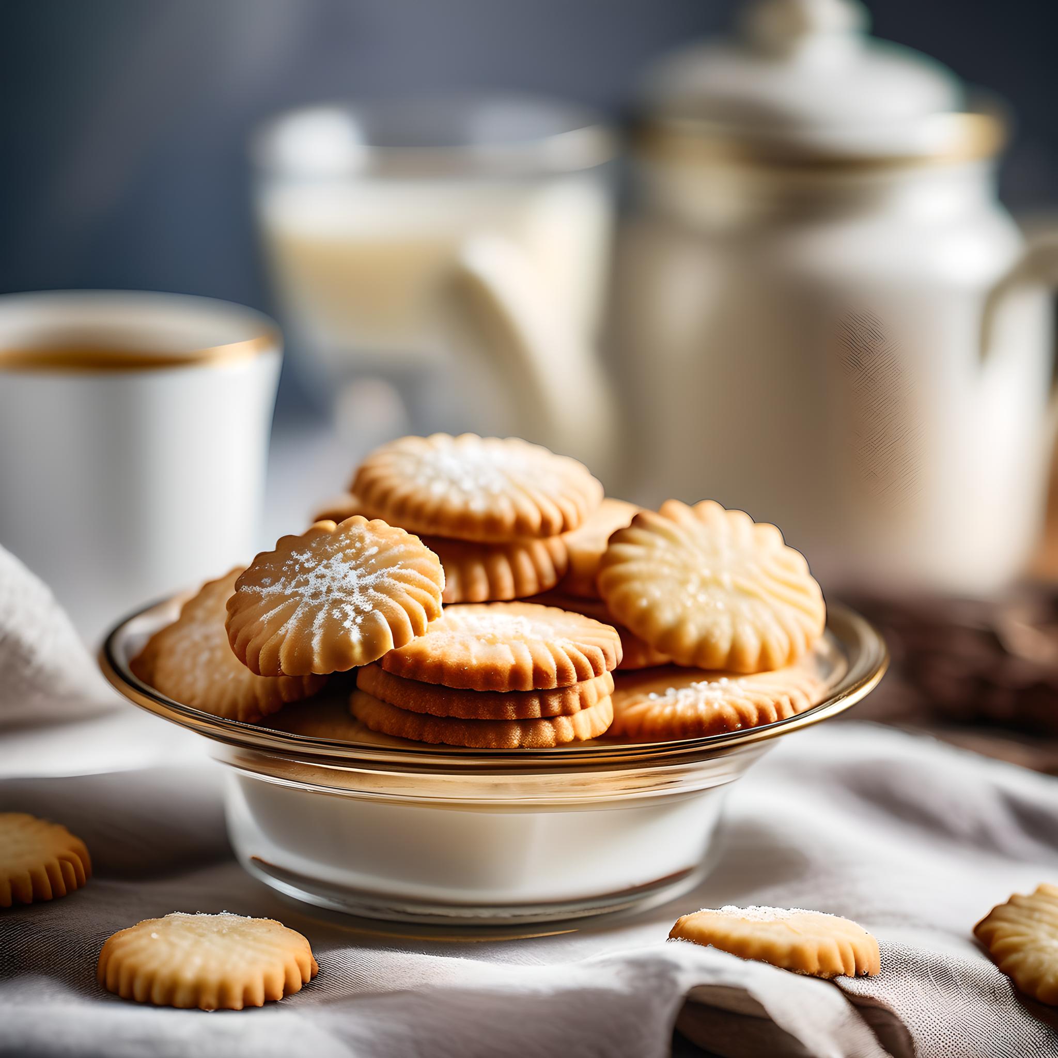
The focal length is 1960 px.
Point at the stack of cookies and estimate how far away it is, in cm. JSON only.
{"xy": [506, 608], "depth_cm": 46.0}
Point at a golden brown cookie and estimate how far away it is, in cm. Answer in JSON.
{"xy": [481, 729], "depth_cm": 42.5}
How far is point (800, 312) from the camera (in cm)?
65.1
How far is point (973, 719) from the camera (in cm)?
61.9
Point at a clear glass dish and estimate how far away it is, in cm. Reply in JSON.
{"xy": [475, 799], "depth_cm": 42.9}
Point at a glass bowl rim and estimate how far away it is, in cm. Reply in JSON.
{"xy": [500, 760], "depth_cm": 41.6}
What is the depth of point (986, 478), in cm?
66.5
